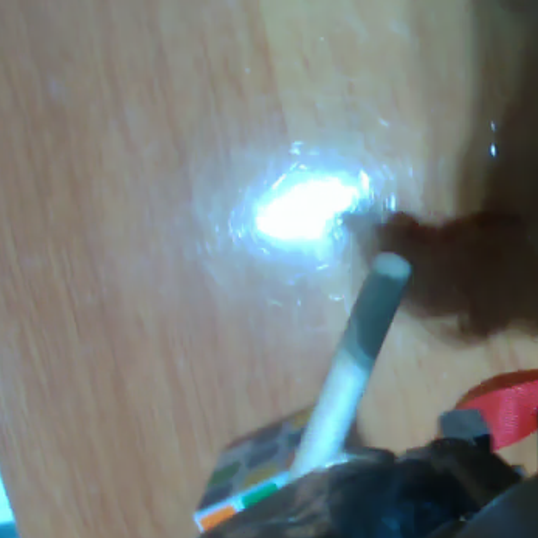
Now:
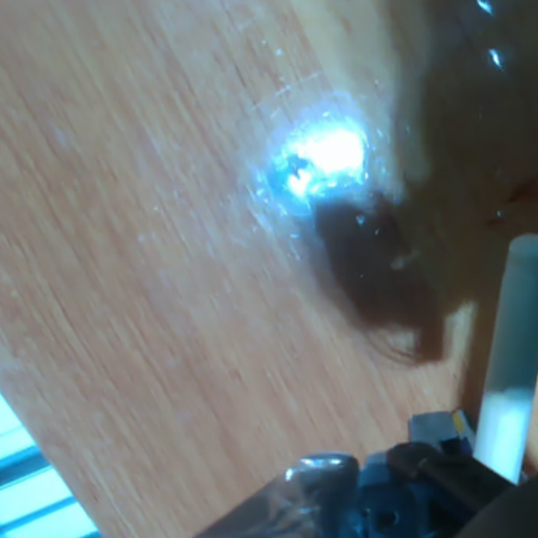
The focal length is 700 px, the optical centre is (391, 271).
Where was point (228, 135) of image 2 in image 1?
[185, 151]
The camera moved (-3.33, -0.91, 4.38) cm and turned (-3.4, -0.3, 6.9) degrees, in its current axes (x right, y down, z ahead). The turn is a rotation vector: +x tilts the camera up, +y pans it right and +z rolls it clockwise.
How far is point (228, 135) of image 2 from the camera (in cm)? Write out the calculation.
Match in image 1: (185, 151)
Lens distortion: small
Without the rotation = (185, 151) rotated by (3.4, 0.3, -6.9) degrees = (171, 134)
Parallax in x = 171 − 228 = -57 px
Pixels from centre = 171 − 391 = -220 px
Depth = (focal length × move right − pixels from centre × move ahead) / parallax = (700 × (-3.33) − (-220) × 4.38) / (-57) = (-2331 − (-963.6)) / (-57) = -1367.4 / (-57) = 24.0 cm
